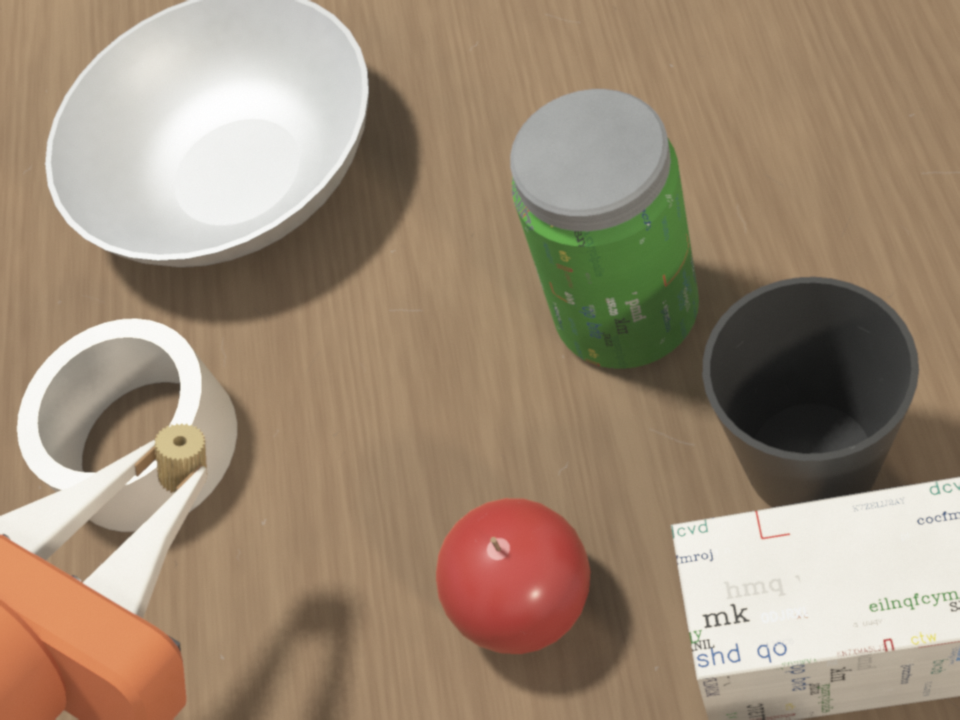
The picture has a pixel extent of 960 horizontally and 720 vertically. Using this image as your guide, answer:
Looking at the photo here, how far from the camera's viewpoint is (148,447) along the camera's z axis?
576mm

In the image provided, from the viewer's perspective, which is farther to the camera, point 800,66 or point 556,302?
point 800,66

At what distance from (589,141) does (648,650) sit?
22.5 centimetres

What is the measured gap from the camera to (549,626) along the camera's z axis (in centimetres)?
58.0

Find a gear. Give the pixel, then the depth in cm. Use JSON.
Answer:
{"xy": [178, 454], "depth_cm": 56.5}

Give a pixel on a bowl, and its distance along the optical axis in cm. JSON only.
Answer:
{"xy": [209, 130], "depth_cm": 81.6}

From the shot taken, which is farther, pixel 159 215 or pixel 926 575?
pixel 159 215

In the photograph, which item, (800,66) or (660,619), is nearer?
(660,619)

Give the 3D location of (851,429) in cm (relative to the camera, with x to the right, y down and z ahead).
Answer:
(17.2, 3.2, 63.4)

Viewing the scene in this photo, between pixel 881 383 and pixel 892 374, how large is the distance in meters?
0.016

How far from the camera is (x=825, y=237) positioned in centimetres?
69.2

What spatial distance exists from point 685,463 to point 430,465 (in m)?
0.125

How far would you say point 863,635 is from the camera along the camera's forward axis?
0.513 metres

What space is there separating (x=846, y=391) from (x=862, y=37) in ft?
0.759

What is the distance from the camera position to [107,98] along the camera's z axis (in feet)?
2.637

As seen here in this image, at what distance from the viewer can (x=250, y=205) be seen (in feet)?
2.559

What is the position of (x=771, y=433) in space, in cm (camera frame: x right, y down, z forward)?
(13.6, 3.4, 64.1)

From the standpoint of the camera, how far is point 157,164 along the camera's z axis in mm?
809

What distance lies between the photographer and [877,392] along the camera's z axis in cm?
60.2
